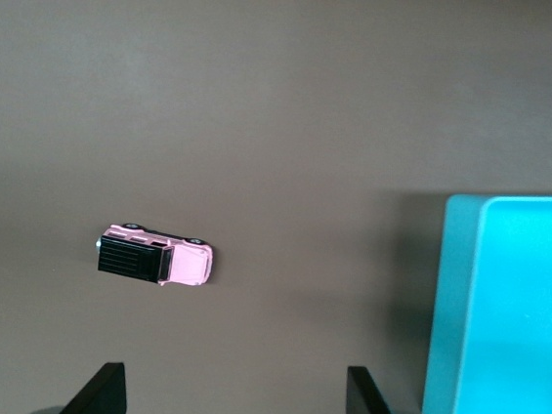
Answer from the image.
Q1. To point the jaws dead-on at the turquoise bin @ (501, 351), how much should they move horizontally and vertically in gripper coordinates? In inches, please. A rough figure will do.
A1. right: 12, down: 5

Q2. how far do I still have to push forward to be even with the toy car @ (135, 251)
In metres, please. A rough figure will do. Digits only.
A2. 0.24

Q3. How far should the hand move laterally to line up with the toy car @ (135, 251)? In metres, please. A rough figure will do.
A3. left: 0.12

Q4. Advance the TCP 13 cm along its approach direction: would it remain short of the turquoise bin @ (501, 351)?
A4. yes

